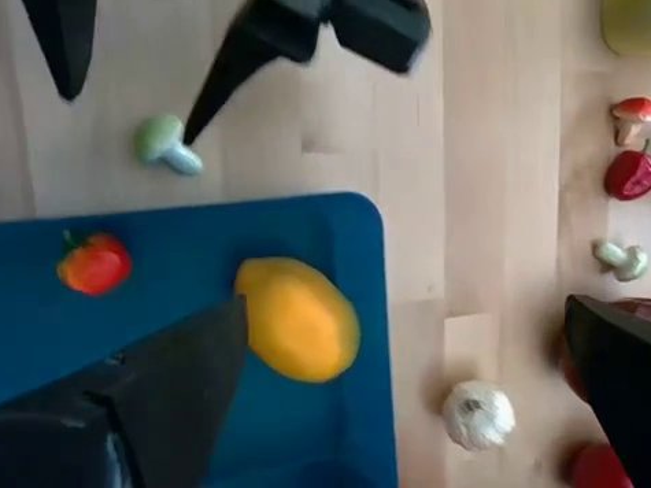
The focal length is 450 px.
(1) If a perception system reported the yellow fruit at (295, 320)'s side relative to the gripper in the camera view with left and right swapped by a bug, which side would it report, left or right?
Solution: Right
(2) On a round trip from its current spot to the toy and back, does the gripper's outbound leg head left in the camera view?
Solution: Yes
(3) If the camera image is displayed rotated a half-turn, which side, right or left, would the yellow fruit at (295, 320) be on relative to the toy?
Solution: Left
